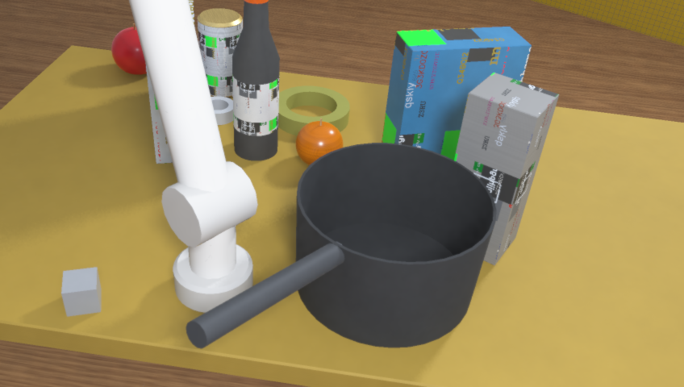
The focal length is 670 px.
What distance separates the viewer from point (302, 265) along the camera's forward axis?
56.2 cm

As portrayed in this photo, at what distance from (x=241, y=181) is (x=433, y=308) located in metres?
0.218

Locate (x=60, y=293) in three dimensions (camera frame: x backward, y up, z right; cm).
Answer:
(-68.2, -10.2, -28.9)

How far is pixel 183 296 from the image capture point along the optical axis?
67.0cm

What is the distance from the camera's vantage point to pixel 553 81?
2797 mm

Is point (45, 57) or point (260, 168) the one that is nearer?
point (260, 168)

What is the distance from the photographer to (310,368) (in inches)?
24.86

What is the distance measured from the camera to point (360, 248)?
767 millimetres

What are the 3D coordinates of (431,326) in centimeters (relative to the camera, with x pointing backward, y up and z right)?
(-65.0, -13.0, 8.7)

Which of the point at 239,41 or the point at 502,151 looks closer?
the point at 502,151

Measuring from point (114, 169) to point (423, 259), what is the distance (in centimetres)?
41.3

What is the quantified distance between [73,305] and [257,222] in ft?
0.754

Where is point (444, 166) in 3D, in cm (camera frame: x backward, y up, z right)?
(-73.7, 3.0, 11.3)

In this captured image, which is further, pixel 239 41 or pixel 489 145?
pixel 239 41

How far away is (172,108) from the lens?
576 millimetres

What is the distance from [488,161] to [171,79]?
338 millimetres

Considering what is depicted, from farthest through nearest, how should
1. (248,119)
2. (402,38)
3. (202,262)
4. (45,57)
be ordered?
1. (45,57)
2. (248,119)
3. (402,38)
4. (202,262)

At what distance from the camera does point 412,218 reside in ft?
2.608

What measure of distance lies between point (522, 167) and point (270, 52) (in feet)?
1.118

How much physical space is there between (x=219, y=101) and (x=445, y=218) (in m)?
0.412

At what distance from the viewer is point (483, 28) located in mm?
832

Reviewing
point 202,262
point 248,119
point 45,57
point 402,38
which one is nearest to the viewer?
point 202,262

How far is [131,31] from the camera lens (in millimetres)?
1034
